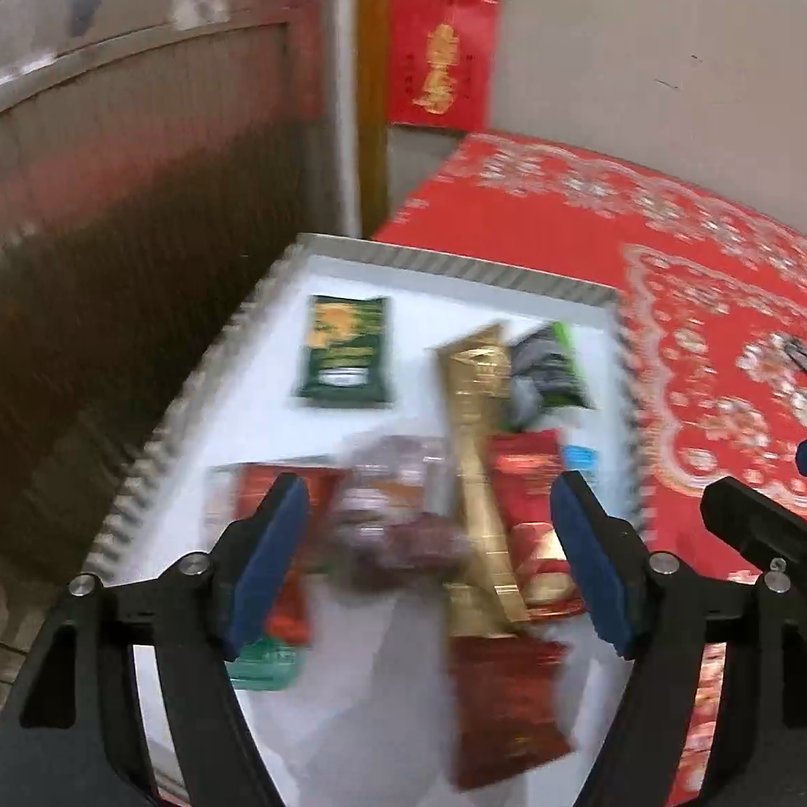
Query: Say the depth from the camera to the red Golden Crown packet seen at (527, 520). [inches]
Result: Somewhere near 6.2 in.
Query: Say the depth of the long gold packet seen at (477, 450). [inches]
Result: Somewhere near 7.1 in.
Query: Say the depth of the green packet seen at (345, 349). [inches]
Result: Somewhere near 9.7 in.
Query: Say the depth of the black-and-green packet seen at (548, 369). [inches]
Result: Somewhere near 8.4 in.
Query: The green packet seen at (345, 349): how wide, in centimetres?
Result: Looks like 5.0 cm.
